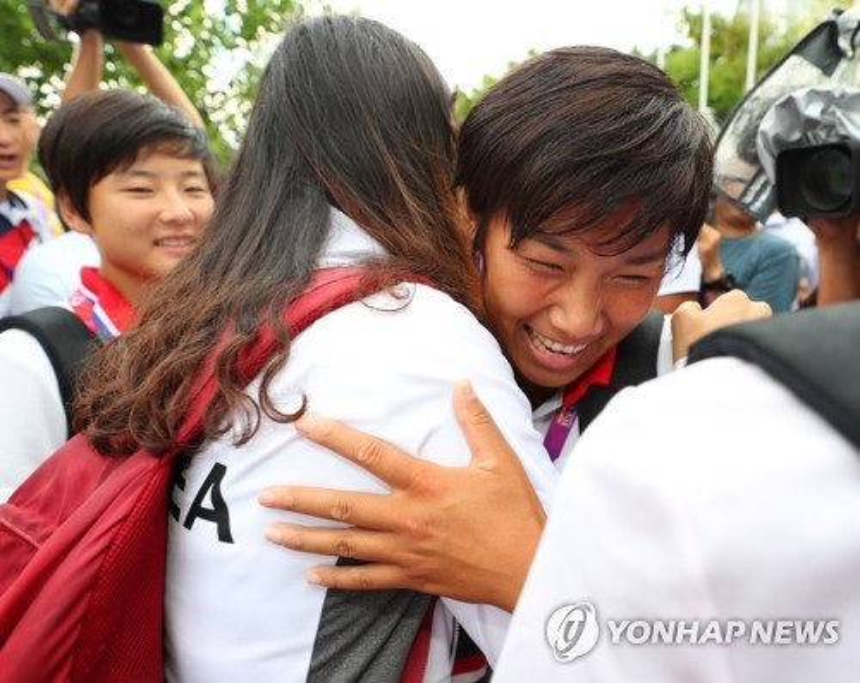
- In this picture, how far from the camera is the white shirt @ (362, 393)?
- 1.157m.
- From this photo, how wide is the white shirt @ (362, 393)?
- 0.387m.
- Can you estimate how wide the woman with long dark hair actually is?
- 0.348m.
